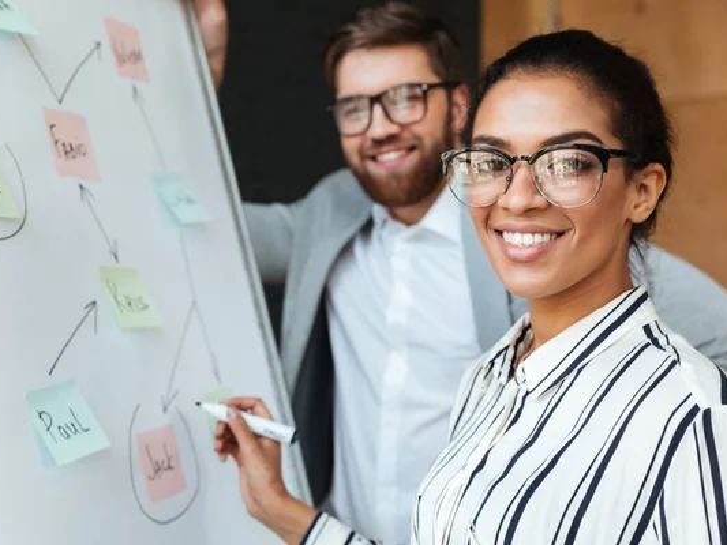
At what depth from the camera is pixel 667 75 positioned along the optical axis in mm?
2473

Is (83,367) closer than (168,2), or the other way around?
(83,367)

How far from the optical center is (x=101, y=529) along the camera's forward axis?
3.05ft

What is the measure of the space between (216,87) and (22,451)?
73 cm

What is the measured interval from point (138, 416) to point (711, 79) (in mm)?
2009

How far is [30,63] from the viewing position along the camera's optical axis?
96 cm

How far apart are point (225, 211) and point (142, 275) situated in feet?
0.81

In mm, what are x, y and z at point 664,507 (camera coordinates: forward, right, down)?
(726, 255, 199)

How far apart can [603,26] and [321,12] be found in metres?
0.93

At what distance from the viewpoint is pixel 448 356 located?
4.92 feet

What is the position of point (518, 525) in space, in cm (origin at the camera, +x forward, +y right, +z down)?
(79, 14, 24)

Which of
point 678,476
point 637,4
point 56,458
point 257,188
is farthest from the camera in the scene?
point 637,4

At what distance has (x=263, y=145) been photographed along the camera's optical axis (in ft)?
6.52

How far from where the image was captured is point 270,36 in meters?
2.00

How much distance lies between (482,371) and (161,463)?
0.42m

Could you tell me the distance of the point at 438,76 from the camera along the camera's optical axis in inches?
62.5

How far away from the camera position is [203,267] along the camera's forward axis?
1.20m

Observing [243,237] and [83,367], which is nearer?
[83,367]

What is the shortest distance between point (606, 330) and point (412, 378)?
651 millimetres

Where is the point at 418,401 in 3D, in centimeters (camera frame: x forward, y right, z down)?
(149, 10, 23)

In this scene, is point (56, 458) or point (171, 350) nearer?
point (56, 458)

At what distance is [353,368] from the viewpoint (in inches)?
62.0

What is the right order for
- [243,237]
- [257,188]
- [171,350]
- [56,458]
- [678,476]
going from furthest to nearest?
[257,188] > [243,237] > [171,350] > [56,458] > [678,476]
